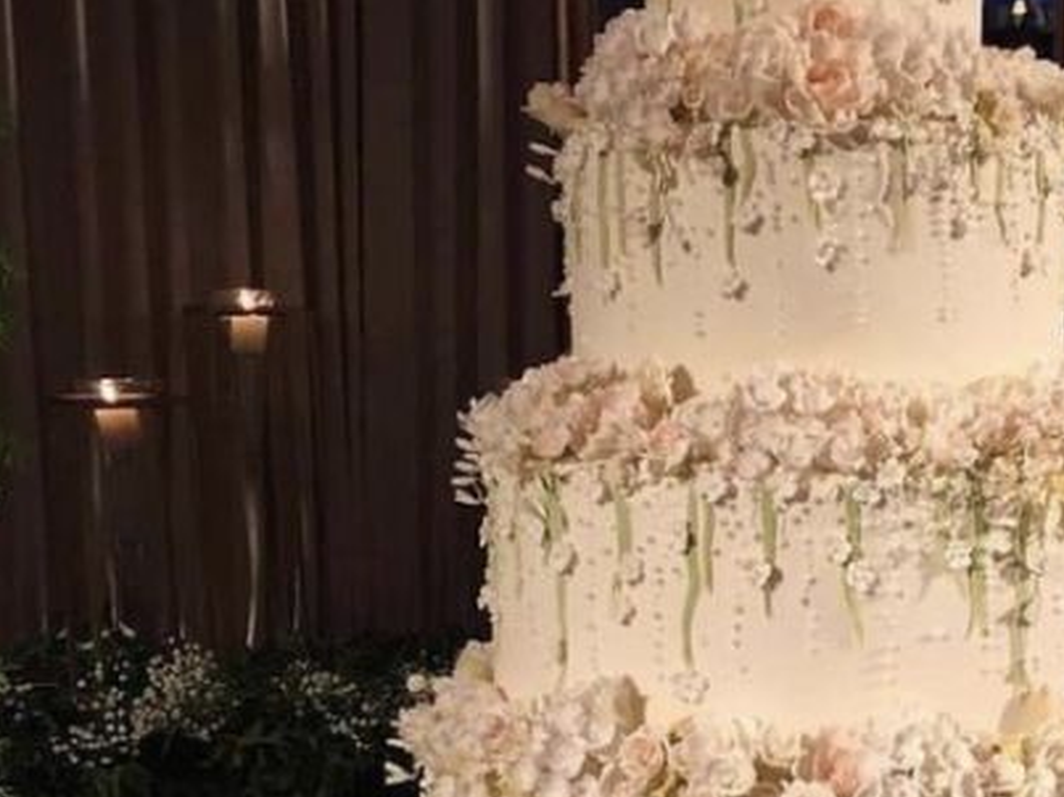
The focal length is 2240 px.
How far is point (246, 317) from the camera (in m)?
2.945
